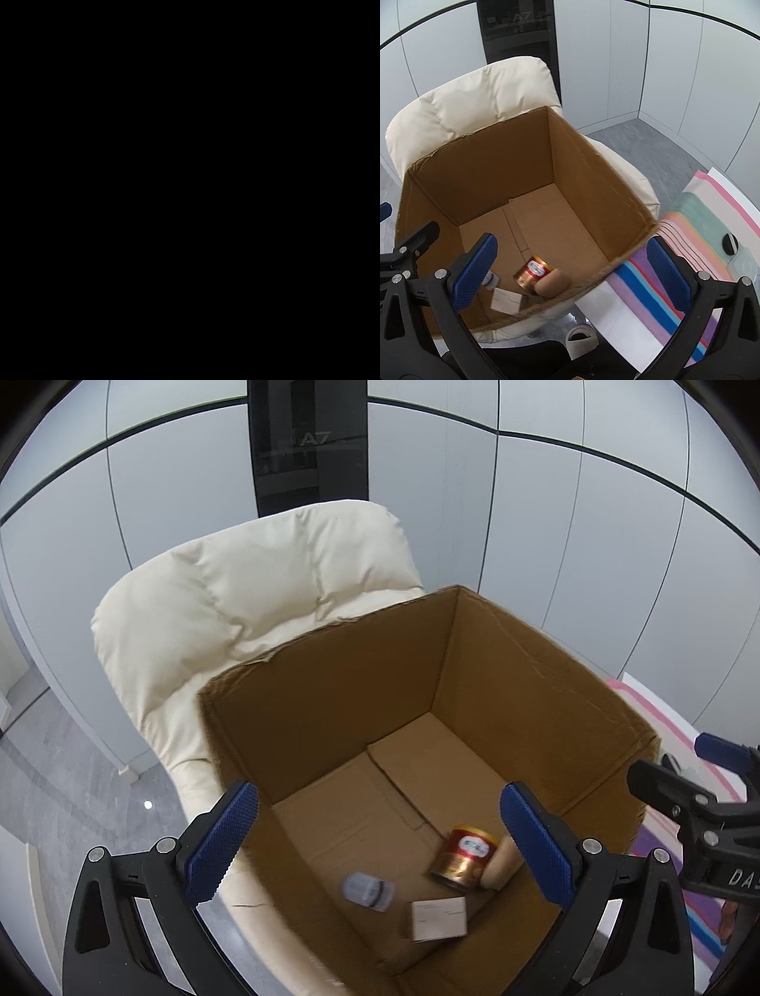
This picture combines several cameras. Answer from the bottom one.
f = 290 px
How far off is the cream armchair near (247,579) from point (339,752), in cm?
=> about 27 cm
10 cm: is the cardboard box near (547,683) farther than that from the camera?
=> yes
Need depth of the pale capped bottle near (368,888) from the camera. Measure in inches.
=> about 10 in
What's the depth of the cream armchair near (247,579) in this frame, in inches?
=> about 14 in
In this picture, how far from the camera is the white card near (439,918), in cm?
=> about 21 cm
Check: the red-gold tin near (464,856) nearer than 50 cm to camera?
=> yes
